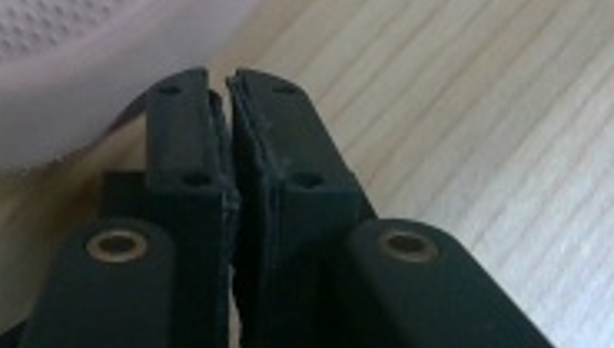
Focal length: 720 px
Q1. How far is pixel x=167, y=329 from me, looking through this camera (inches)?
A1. 2.4 in

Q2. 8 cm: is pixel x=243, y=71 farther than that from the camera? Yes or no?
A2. yes

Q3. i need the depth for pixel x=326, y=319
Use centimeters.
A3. 8.0 cm

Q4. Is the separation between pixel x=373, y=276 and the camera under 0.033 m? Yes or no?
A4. no

